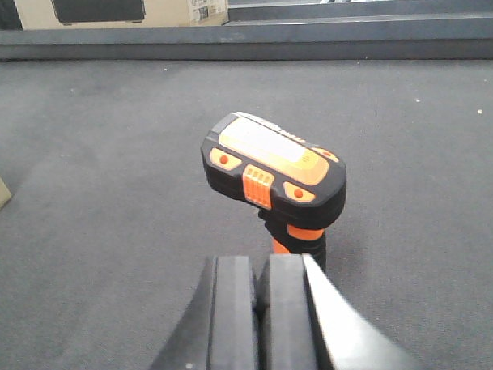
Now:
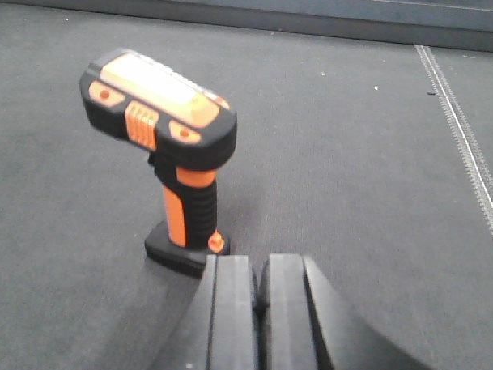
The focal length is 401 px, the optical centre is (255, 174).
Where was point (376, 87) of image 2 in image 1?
[479, 111]
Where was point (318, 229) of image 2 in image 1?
[431, 275]
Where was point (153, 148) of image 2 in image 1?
[268, 207]
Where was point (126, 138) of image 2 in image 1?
[243, 198]
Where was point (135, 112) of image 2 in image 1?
[252, 174]
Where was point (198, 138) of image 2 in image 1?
[312, 196]
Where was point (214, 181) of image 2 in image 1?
[323, 234]
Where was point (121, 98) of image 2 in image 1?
[239, 162]
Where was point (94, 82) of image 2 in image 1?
[214, 148]
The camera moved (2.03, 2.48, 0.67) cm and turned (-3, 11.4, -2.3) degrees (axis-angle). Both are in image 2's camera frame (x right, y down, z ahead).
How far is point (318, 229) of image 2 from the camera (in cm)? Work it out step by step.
Same point in image 1: (431, 275)
Lens distortion: small
Corrected for the turn = (431, 275) rotated by (3, -11.4, 2.3) degrees = (338, 252)
Disparity in y = 252 − 229 = 23 px
Pixels from centre = 252 − 174 = 78 px
Depth = (focal length × move down − pixels from centre × move ahead) ÷ disparity = (401 × 2.48 − 78 × 0.67) ÷ 23 = (994.48 − 52.26) ÷ 23 = 942.22 ÷ 23 = 41.0 cm
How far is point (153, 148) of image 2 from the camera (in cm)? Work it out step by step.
Same point in image 1: (268, 207)
Lens distortion: small
Corrected for the turn = (268, 207) rotated by (3, -11.4, 2.3) degrees = (187, 185)
Disparity in y = 185 − 148 = 37 px
Pixels from centre = 185 − 174 = 11 px
Depth = (focal length × move down − pixels from centre × move ahead) ÷ disparity = (401 × 2.48 − 11 × 0.67) ÷ 37 = (994.48 − 7.37) ÷ 37 = 987.11 ÷ 37 = 26.7 cm
